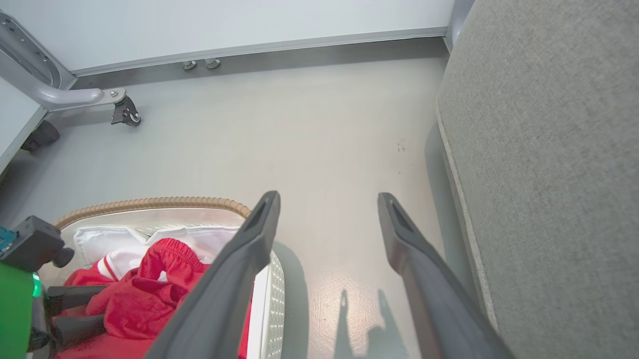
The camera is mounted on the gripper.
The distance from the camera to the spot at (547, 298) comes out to 144 millimeters.
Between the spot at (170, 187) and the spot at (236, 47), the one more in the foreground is the spot at (170, 187).
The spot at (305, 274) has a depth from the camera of 359 millimeters.
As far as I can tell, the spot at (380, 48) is 602 millimeters from the camera.
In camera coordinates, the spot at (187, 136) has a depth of 535 millimeters.
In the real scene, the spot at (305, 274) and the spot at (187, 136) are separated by 398 millimeters, point to point.
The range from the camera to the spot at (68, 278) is 289 millimeters.
